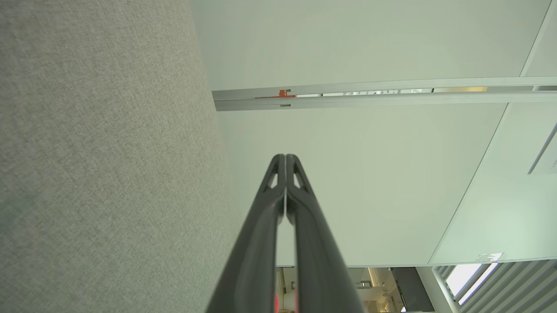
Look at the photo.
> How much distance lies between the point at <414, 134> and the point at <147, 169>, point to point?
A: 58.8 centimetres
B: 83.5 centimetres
B: 83.5 centimetres
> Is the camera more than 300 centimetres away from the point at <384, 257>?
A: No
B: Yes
A: No
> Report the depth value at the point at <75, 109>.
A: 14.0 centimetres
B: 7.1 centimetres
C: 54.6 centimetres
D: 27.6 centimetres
A: 14.0 centimetres
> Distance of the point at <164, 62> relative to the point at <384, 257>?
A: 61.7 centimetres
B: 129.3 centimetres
B: 129.3 centimetres
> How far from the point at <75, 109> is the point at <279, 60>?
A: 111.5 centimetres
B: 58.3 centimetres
B: 58.3 centimetres
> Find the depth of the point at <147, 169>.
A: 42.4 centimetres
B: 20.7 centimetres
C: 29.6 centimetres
B: 20.7 centimetres
